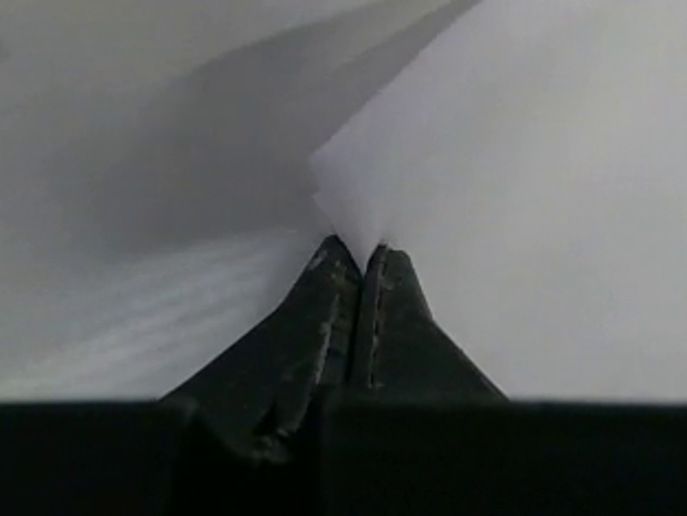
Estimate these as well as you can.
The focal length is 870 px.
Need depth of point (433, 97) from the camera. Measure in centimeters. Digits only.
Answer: 15.2
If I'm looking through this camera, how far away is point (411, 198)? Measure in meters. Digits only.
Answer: 0.161
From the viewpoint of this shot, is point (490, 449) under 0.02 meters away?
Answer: No
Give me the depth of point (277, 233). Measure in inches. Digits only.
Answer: 6.2
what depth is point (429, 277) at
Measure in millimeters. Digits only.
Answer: 170
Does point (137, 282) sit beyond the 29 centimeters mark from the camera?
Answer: No
